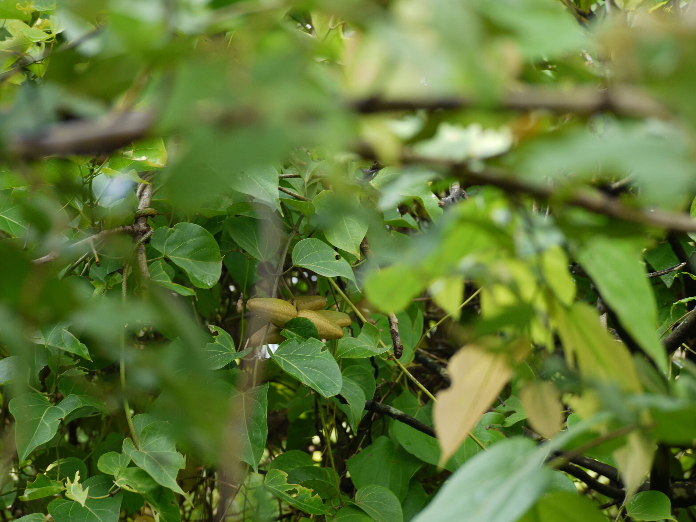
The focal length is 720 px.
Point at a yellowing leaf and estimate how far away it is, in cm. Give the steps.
Location: (468, 395)
Edges: (440, 465), (489, 352)
Size in the image = √((489 − 440)² + (465 − 352)²) = 123 px
Physical size ≈ 10.2 cm
Depth = focal length × physical size ÷ size in the image = 720 × 10.2 ÷ 123 = 59.7 cm
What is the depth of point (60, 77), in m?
0.508
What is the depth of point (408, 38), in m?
0.455
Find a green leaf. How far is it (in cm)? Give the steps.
Location: (625, 290)
Edges: (597, 237), (667, 372)
Size in the image = √((667 − 597)² + (372 − 237)²) = 152 px
Physical size ≈ 12.1 cm
Depth = focal length × physical size ÷ size in the image = 720 × 12.1 ÷ 152 = 57.3 cm
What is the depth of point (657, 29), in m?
0.466
